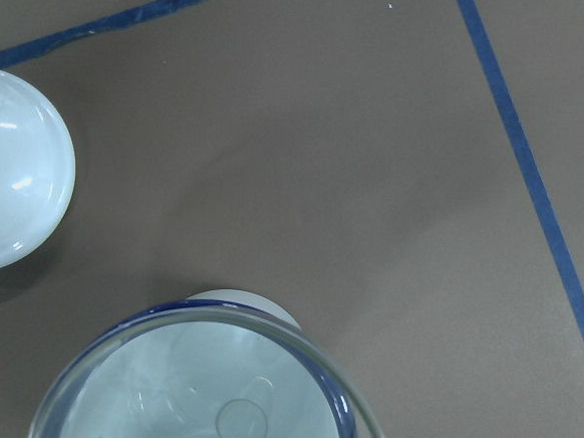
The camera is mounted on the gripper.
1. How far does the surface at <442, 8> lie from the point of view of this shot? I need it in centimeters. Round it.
27
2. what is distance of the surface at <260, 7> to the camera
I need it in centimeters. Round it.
26
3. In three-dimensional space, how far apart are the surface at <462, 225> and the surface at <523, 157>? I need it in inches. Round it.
2
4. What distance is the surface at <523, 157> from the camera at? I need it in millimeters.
263
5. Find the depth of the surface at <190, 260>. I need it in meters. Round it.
0.25
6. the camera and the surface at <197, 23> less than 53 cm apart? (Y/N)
Y
